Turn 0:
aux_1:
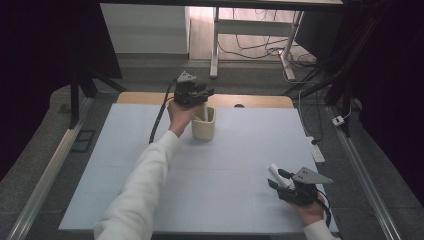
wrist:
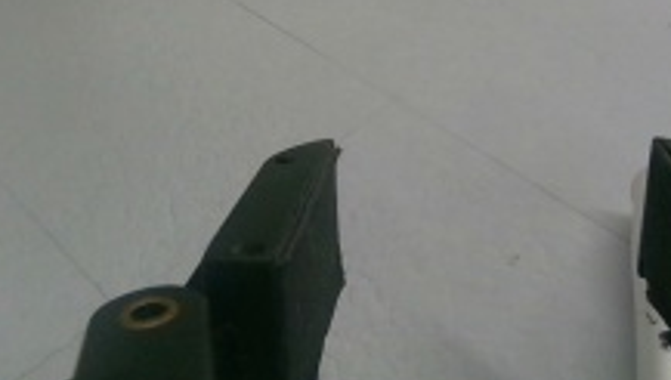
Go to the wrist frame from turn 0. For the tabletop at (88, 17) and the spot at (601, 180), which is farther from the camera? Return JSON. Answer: {"value": "tabletop at (88, 17)"}
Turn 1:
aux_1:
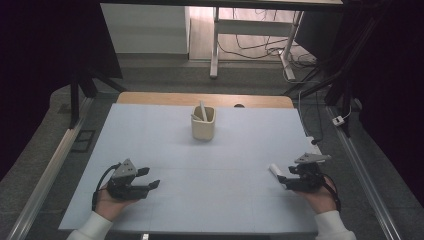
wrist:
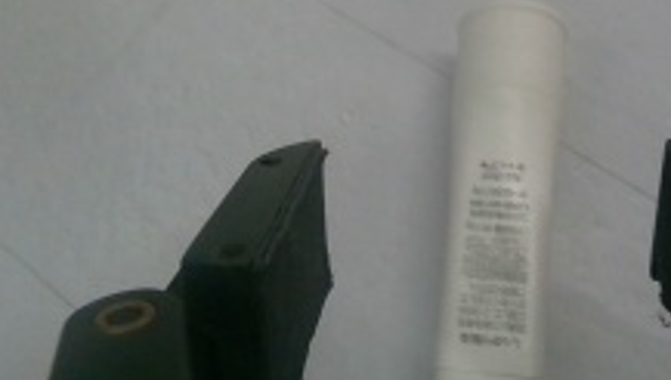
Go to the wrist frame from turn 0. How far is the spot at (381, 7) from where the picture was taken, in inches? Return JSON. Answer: {"value_in": 8.9}
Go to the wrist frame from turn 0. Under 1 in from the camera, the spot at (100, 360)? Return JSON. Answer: {"value": false}
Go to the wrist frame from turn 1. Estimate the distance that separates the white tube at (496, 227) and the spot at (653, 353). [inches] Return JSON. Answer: {"value_in": 1.8}
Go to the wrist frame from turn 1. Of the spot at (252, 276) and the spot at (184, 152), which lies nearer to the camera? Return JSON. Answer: {"value": "spot at (252, 276)"}
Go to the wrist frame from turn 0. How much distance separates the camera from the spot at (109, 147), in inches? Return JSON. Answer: {"value_in": 7.6}
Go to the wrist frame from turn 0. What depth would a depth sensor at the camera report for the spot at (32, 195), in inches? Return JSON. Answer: {"value_in": 7.3}
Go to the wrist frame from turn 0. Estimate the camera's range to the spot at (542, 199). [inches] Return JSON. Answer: {"value_in": 6.6}
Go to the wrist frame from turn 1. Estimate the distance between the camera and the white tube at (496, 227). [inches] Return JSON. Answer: {"value_in": 4.9}
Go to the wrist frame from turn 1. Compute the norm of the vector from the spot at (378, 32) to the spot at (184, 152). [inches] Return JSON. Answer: {"value_in": 2.2}
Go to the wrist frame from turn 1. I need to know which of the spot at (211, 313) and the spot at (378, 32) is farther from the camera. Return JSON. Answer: {"value": "spot at (378, 32)"}
